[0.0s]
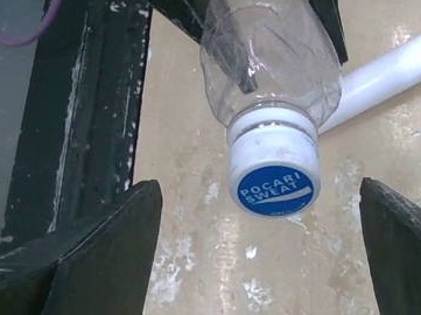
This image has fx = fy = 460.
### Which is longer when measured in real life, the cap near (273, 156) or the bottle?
bottle

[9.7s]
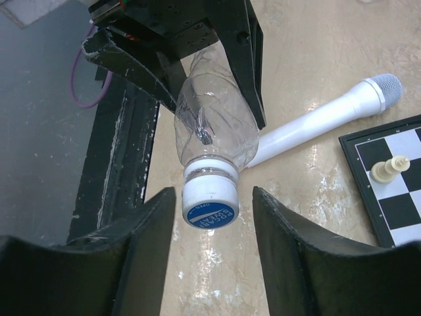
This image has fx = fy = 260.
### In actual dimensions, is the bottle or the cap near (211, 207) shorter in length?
cap

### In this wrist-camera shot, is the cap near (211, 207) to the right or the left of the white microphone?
left

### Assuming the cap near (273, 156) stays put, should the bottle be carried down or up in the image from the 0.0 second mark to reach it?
down

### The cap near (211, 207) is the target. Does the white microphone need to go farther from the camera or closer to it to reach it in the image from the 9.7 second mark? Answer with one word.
closer

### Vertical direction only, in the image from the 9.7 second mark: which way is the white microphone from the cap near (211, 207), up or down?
up

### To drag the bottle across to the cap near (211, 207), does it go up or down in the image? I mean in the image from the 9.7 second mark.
down

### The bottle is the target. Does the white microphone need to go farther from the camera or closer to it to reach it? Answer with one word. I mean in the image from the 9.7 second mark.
closer

